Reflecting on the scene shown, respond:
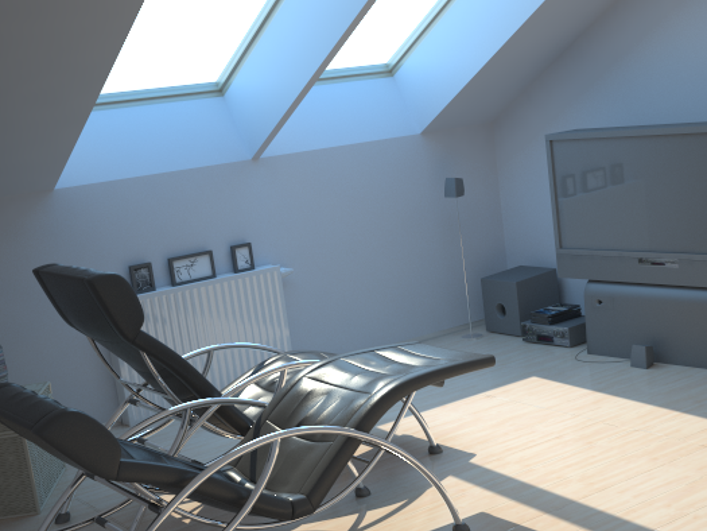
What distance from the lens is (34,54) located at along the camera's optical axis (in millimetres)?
5814

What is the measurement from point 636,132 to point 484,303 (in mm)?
2078

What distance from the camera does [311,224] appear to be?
825 centimetres

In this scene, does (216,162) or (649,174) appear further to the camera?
(216,162)

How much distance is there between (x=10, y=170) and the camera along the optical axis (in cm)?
684

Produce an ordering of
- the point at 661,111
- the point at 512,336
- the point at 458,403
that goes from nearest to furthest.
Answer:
the point at 458,403 < the point at 661,111 < the point at 512,336

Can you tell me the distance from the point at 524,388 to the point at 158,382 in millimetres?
2613

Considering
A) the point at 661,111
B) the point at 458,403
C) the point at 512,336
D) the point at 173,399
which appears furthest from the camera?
the point at 512,336

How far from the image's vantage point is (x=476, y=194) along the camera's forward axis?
9015 mm

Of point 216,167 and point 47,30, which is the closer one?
point 47,30

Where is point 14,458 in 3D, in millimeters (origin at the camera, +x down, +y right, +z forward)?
(961, -1675, 6009)

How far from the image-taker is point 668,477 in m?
5.32

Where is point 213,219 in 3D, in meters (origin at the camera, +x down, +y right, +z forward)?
(-0.30, -0.90, 7.85)

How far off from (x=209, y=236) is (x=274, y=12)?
1486 millimetres

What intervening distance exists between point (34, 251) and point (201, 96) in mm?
1583

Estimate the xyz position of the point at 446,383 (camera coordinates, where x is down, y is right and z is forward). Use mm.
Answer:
(746, 589, 7514)

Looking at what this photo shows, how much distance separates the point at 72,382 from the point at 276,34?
245 cm

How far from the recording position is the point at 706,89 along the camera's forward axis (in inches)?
287

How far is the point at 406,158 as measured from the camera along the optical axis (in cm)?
865

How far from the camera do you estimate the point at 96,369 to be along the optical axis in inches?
294

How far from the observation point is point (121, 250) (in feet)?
24.7

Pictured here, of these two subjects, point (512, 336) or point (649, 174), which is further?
point (512, 336)

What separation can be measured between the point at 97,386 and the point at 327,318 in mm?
1698
